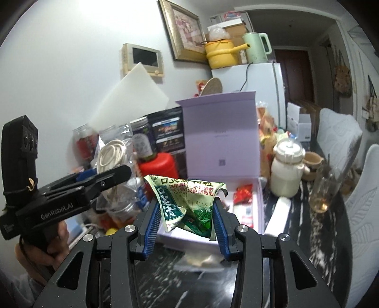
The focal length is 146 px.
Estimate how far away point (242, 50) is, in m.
0.852
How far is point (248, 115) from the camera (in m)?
0.368
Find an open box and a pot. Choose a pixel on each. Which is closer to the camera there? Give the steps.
Open box: at (219, 132), depth ~ 40.6 cm
Pot: at (221, 54), depth ~ 77.6 cm
Compare the depths: 40.6 < 77.6
Closer: open box
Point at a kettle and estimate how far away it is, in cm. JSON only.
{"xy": [257, 48], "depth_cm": 67.7}
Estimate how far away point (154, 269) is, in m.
0.256
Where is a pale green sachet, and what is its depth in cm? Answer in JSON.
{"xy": [184, 204], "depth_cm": 11.0}
